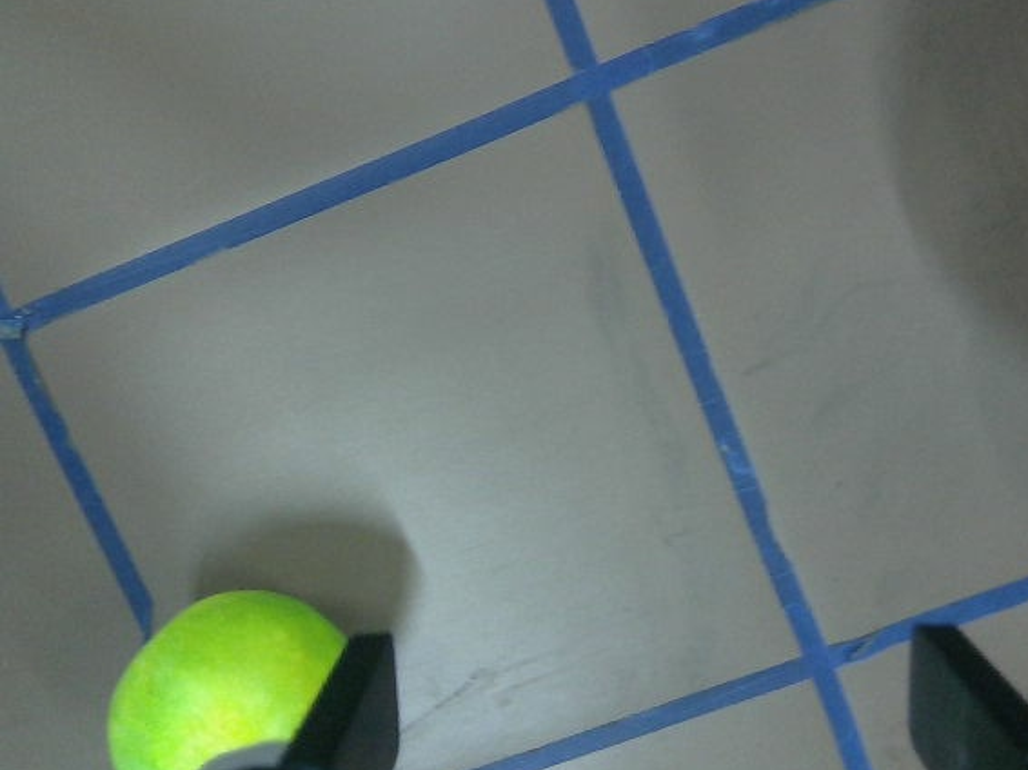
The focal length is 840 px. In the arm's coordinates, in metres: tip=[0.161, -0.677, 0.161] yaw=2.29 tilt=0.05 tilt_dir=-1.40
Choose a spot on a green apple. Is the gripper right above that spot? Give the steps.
Green apple: pixel (231, 674)
Where the gripper would land: (637, 459)
Gap right in the picture ≈ -0.144 m
Gap up in the picture ≈ -0.067 m
Picture right, in the arm's axes = (cos(yaw), sin(yaw)) = (cos(2.29), sin(2.29)) = (-0.659, 0.752)
Picture up, in the arm's axes = (-sin(yaw), cos(yaw)) = (-0.752, -0.659)
Move = gap right · picture right + gap up · picture up = -0.144 · (-0.659, 0.752) + (-0.067) · (-0.752, -0.659) = (0.145, -0.064) m
New position = tip + move = (0.161, -0.677) + (0.145, -0.064) = (0.306, -0.741) m
Length of the move = √(0.145² + (-0.064)²) = 0.158 m
Lined up (within 0.02 m)? 0.158 ≥ 0.02, so no
